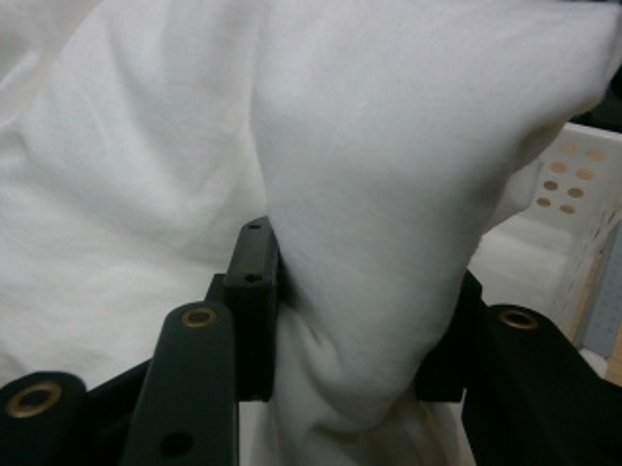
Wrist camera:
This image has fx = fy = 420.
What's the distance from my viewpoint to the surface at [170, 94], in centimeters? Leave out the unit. 9.9
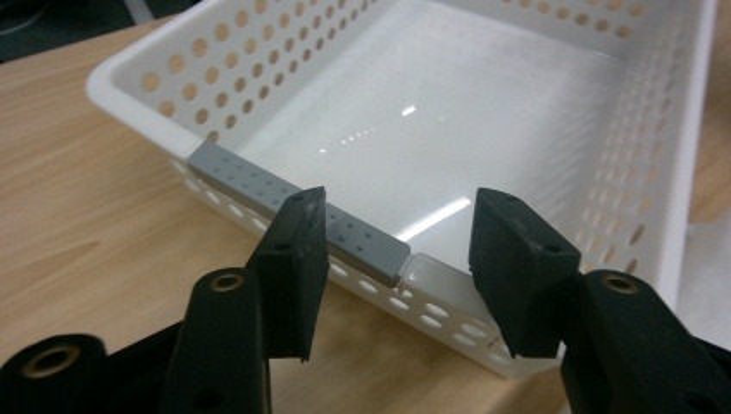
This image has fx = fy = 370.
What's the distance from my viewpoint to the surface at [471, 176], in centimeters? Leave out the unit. 22.2
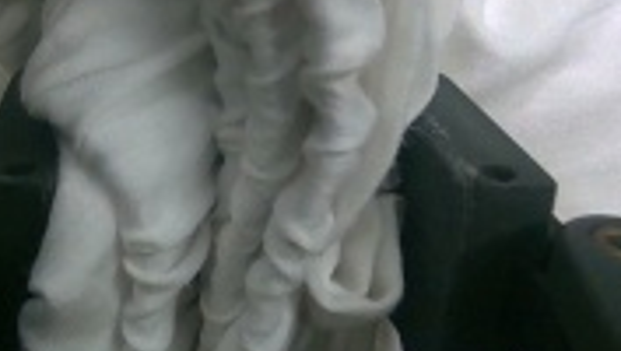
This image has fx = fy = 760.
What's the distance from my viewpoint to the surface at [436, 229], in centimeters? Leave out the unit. 8.2
